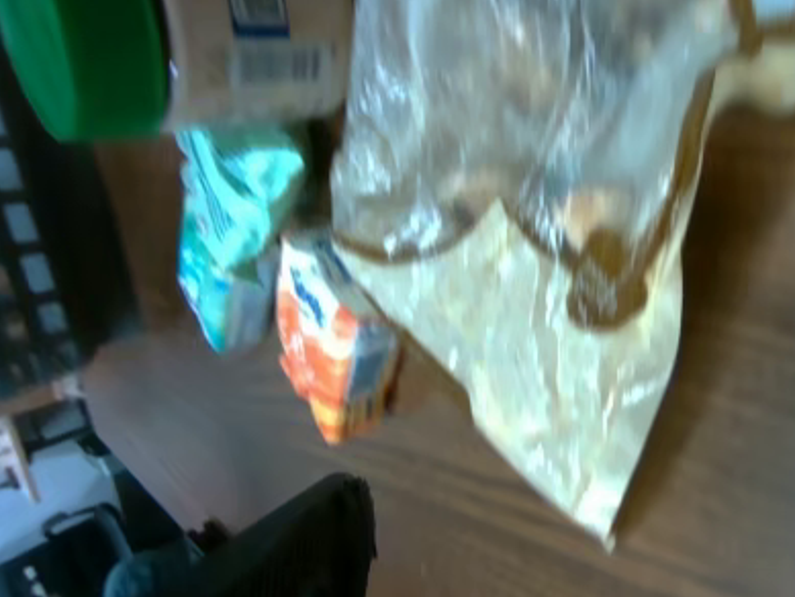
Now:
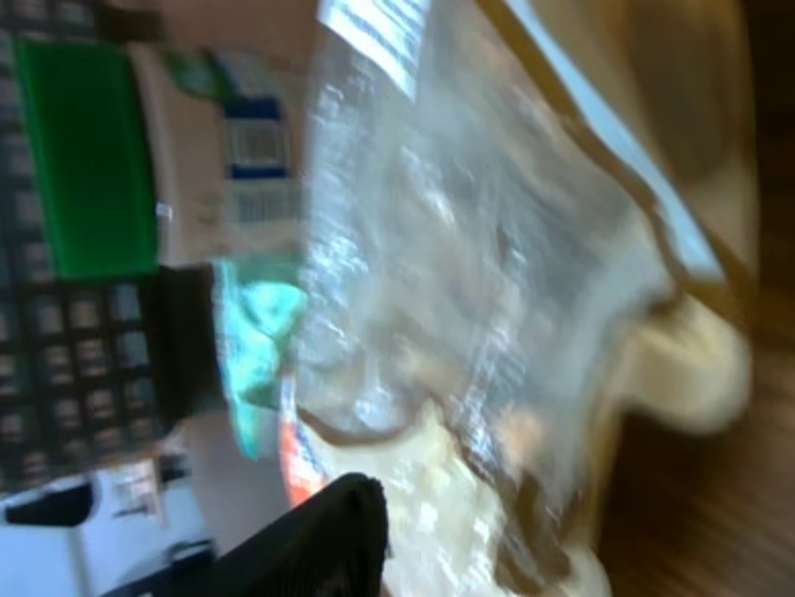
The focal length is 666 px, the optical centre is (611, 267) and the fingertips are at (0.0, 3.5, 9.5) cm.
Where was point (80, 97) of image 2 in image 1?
out of view
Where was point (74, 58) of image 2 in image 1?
out of view
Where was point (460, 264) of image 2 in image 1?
[526, 68]
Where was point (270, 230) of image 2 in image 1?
[271, 91]
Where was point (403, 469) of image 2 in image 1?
[462, 270]
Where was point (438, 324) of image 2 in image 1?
[498, 132]
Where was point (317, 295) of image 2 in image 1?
[366, 127]
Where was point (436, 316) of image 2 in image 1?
[495, 125]
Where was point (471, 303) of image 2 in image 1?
[538, 104]
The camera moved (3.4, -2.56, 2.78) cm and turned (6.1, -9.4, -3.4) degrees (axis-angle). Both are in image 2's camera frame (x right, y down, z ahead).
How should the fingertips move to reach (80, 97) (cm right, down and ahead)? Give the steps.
In image 1: out of view, so can't triangulate
Depth: about 16.2 cm
Right of the camera: about -13.1 cm
Down from the camera: about -4.2 cm
From the fingertips = (right, down, depth) - fingertips = (-13.1, -4.2, 16.2) - (0.0, 3.5, 9.5) = (-13.1, -7.7, 6.7) cm
Between the fingers? no
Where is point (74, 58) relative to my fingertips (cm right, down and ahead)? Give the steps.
In image 1: out of view, so can't triangulate
Depth: about 16.6 cm
Right of the camera: about -13.6 cm
Down from the camera: about -5.3 cm
From the fingertips = (right, down, depth) - fingertips = (-13.6, -5.3, 16.6) - (0.0, 3.5, 9.5) = (-13.6, -8.8, 7.1) cm
Between the fingers? no
